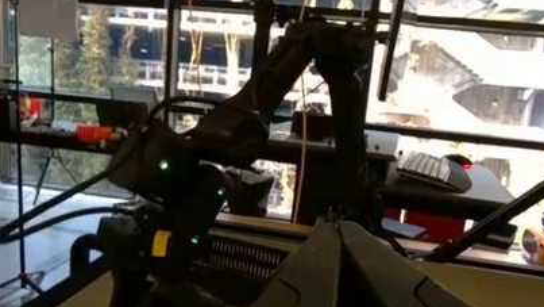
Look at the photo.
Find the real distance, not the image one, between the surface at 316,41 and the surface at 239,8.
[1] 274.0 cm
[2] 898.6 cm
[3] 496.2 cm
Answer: 1
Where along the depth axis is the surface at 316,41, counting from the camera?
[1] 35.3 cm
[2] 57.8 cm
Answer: 2
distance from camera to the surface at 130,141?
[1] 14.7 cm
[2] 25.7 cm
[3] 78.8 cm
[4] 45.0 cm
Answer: 4
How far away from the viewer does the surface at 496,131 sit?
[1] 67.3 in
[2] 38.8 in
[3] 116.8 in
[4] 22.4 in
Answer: 3
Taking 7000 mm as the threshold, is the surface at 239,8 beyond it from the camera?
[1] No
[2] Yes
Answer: 1
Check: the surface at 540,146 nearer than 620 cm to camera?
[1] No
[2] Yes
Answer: 2
